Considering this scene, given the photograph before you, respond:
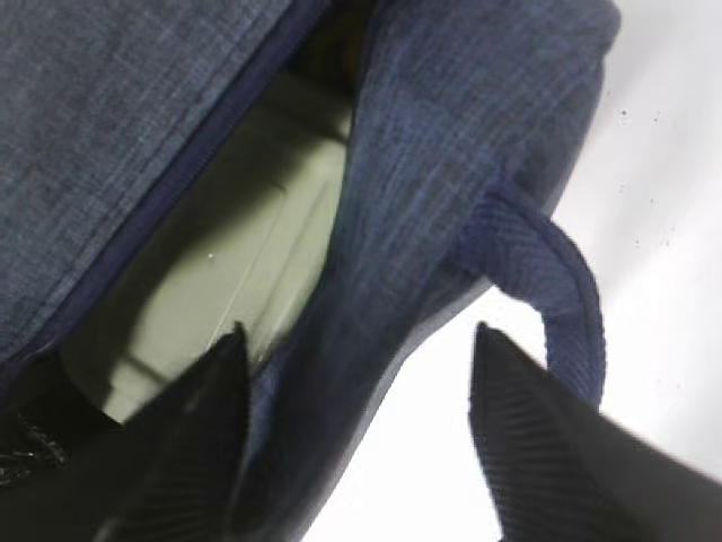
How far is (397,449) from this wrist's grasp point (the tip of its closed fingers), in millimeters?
202

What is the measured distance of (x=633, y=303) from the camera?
273 mm

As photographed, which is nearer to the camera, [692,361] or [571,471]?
[571,471]

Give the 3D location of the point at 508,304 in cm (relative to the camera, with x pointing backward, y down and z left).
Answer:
(-28.7, 2.8, -7.5)

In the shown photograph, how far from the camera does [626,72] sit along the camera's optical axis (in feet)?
0.874

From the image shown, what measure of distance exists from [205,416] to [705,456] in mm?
273

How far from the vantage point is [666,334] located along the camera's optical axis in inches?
10.66

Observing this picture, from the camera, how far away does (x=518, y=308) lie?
0.938 ft

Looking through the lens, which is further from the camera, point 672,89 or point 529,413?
point 672,89

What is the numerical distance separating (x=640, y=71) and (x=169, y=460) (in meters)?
0.271

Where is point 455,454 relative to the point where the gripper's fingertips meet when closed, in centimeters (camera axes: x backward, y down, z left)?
(-17.6, 8.4, -5.0)

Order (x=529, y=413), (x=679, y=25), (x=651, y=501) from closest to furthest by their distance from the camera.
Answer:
(x=651, y=501) → (x=529, y=413) → (x=679, y=25)

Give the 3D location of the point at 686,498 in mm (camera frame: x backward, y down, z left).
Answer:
(-64, 28, -37)

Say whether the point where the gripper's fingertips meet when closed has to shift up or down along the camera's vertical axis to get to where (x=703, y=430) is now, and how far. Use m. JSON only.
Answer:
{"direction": "down", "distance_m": 0.062}

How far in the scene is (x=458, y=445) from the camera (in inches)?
11.68

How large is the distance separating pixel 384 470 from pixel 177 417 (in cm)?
24.6

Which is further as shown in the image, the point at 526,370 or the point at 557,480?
the point at 526,370

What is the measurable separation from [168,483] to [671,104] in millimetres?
274

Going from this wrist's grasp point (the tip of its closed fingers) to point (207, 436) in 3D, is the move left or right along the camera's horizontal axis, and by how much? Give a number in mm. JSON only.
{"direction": "left", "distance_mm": 25}

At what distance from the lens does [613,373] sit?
0.277 meters

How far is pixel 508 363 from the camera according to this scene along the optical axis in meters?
0.100

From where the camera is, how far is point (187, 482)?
83mm

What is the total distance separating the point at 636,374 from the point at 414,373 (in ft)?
0.361

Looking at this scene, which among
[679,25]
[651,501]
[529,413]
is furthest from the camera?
[679,25]

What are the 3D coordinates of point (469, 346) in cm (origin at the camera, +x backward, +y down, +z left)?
(-29.2, 5.0, -5.6)

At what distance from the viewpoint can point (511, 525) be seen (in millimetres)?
96
